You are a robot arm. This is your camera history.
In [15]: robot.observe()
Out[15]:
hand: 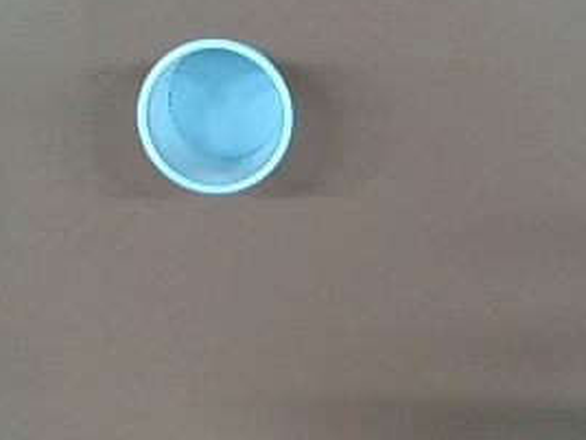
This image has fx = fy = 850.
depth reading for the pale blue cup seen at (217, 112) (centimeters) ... 58
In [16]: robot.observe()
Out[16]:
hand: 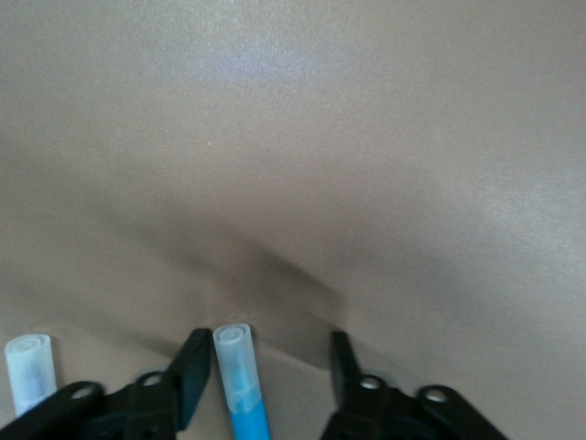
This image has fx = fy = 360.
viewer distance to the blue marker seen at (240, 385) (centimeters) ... 15
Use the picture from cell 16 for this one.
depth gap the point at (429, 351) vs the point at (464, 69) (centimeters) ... 3
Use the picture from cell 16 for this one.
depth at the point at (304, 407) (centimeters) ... 16
